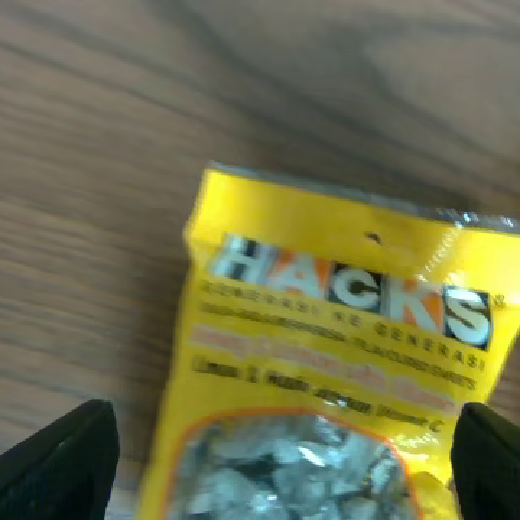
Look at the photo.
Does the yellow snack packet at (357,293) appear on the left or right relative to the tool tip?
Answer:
Right
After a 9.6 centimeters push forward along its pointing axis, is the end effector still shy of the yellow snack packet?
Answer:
No
